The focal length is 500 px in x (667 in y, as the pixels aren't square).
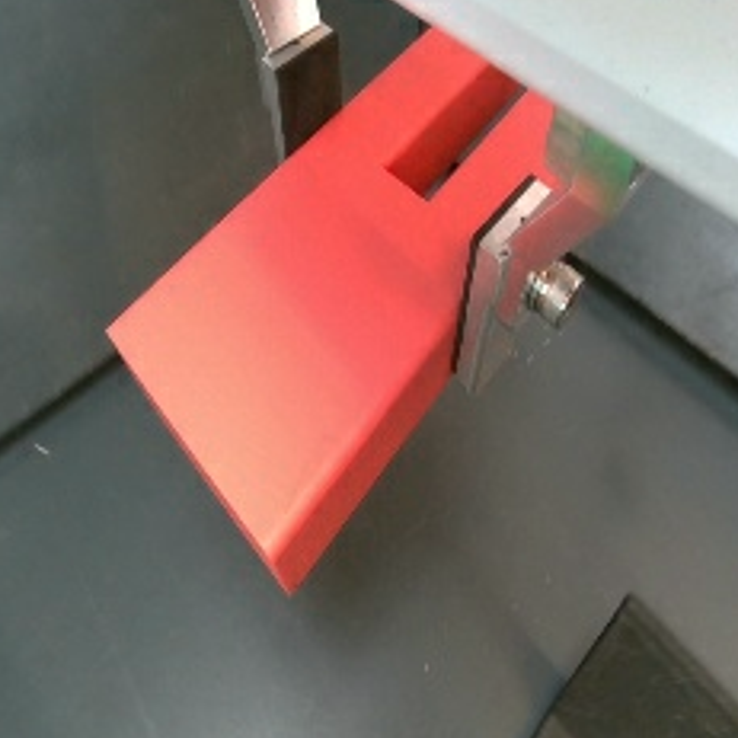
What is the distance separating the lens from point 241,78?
25.6 centimetres

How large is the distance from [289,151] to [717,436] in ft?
0.68

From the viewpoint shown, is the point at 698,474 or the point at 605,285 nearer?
the point at 698,474

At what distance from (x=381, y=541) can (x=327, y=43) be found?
0.14 meters

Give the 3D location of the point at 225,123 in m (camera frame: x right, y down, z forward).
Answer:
(-0.074, -0.095, 0.254)

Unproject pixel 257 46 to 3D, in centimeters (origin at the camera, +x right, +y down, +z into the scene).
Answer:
(-3.2, -7.0, 14.1)

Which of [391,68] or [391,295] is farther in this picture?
[391,68]

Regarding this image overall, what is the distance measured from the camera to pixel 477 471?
0.706 ft

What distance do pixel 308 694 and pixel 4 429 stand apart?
0.16 metres

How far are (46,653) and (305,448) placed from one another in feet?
0.46

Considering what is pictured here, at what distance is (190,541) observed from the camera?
7.86 inches

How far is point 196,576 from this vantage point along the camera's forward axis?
19.3cm

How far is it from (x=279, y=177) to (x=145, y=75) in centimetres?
13.4

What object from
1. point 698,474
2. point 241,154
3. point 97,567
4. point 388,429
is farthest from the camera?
point 241,154

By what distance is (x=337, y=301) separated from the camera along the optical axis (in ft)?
0.41

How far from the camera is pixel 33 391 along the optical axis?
0.22 meters

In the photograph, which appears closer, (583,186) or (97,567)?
(583,186)

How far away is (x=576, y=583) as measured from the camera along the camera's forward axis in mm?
194

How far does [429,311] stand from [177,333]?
0.207 ft

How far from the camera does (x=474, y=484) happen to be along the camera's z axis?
0.21m

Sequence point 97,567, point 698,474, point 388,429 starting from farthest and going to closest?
point 698,474, point 97,567, point 388,429

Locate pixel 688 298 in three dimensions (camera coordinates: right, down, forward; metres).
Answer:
(0.152, -0.025, 0.236)

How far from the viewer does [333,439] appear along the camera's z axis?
11.0 cm
